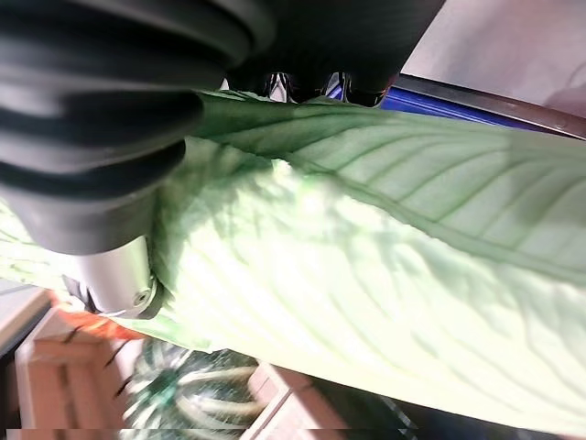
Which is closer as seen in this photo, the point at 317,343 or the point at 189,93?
the point at 189,93

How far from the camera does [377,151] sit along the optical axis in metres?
0.072

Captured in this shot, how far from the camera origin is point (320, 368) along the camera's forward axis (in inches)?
3.45

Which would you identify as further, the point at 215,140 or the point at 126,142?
the point at 215,140

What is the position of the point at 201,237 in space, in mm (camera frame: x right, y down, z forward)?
(-20, 1, 76)

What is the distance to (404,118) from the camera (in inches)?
3.03

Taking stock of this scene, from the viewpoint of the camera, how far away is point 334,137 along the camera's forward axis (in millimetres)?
76

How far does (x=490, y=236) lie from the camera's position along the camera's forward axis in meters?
0.062

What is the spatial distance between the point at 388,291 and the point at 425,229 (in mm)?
16

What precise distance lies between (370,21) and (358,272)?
0.061 meters

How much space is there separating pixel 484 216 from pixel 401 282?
0.023 m

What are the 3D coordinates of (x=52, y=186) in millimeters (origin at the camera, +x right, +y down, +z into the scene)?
(-39, -8, 50)

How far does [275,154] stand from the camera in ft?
0.259

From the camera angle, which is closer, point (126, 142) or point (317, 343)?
point (126, 142)

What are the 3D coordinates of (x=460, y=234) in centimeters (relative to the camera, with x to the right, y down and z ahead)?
(4.0, 0.0, 6.3)

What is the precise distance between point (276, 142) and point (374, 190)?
0.029m

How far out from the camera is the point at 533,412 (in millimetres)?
65

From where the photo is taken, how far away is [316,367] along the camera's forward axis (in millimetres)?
87

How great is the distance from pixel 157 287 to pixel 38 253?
0.137 ft

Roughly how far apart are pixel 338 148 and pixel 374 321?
4.4 centimetres

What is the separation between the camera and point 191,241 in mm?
77
